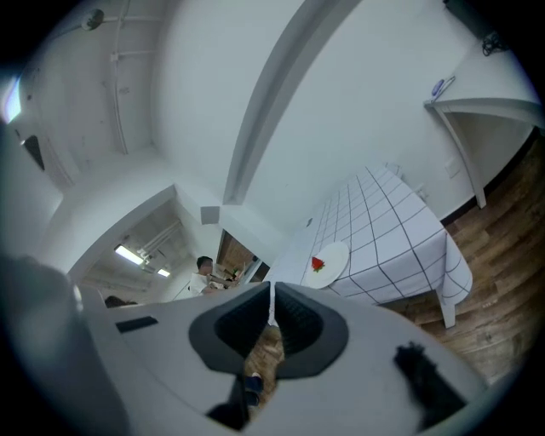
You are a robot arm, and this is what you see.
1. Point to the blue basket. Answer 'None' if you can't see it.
None
2. Locate a plate and estimate the distance from the camera (cm). Answer 'None' if you can't see it.
(x=328, y=262), 32 cm
